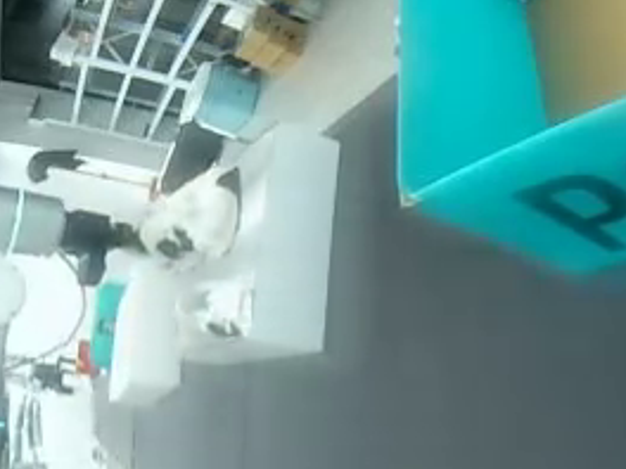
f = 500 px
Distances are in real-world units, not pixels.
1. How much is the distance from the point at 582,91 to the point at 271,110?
Approximately 3.284 meters
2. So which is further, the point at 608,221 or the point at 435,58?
The point at 435,58
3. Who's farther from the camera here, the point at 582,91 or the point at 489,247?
The point at 489,247
